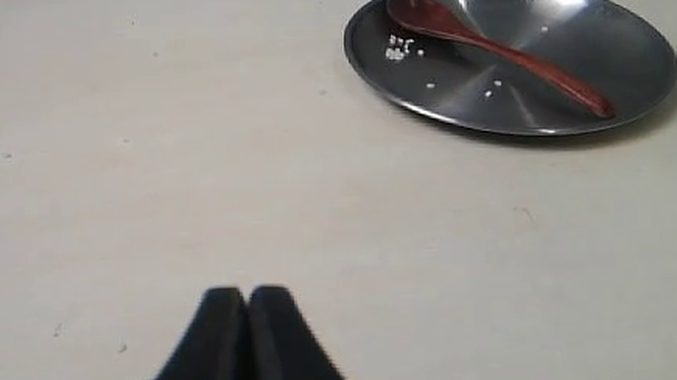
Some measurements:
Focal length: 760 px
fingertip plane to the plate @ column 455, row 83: 35cm
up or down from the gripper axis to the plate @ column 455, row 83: down
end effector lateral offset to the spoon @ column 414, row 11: 12cm right
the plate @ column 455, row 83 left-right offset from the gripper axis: 13cm right
